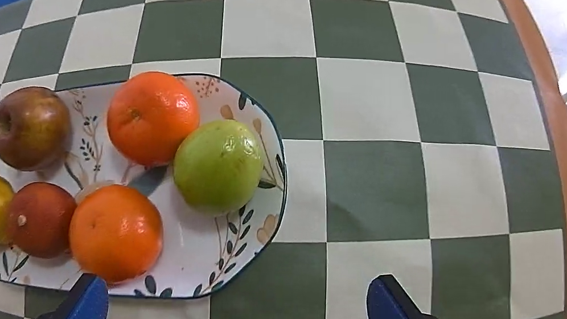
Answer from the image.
<question>Confirm or deny: the green fruit at [217, 166] is wider than 10 centimeters.
A: No B: Yes</question>
<answer>A</answer>
<question>Quick one: depth of the green fruit at [217, 166]?
A: 100 centimeters B: 34 centimeters C: 58 centimeters D: 19 centimeters</question>
<answer>D</answer>
<question>How far off is the oval plate from whoever took this picture?
A: 13 centimeters B: 7 centimeters C: 22 centimeters D: 4 centimeters</question>
<answer>C</answer>
